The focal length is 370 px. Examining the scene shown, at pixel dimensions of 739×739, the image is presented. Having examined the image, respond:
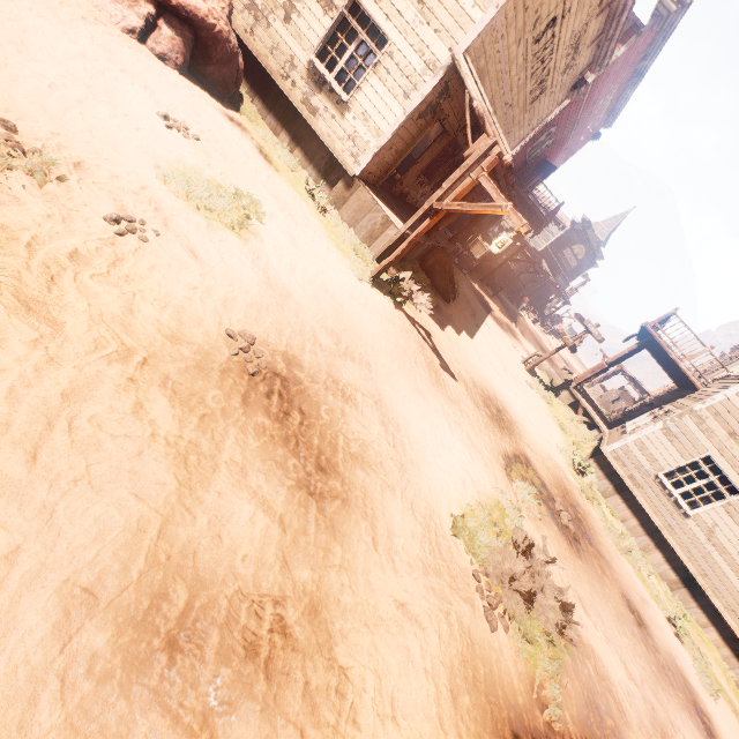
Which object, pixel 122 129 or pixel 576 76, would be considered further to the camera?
pixel 576 76

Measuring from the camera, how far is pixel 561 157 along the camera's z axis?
26828 millimetres

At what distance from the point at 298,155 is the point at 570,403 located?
50.3ft

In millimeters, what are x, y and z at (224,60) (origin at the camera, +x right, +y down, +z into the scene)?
(-3036, -6472, 7742)

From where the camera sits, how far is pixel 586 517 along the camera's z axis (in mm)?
9898

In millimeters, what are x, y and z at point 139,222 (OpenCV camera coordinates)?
(-2486, -1589, 3988)

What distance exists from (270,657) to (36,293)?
10.1 feet

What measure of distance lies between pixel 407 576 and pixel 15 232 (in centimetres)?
458

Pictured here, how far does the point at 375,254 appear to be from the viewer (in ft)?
30.2

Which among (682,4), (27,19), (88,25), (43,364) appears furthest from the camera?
(682,4)

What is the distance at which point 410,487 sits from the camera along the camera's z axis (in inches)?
188

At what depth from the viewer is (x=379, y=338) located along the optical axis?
6879 millimetres

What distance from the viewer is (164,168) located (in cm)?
499

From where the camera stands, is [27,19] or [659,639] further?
[659,639]

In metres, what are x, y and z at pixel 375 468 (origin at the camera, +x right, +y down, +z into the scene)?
(0.08, 1.20, 4.51)

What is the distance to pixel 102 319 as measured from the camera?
9.93 ft

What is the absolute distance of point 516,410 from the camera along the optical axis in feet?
36.9

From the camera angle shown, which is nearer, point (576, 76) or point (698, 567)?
point (698, 567)

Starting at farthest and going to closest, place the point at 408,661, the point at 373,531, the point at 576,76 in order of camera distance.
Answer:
1. the point at 576,76
2. the point at 373,531
3. the point at 408,661

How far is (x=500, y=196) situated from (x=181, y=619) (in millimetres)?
7325

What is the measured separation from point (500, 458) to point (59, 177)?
8079mm

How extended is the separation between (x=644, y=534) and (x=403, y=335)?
11234 millimetres

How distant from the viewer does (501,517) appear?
242 inches
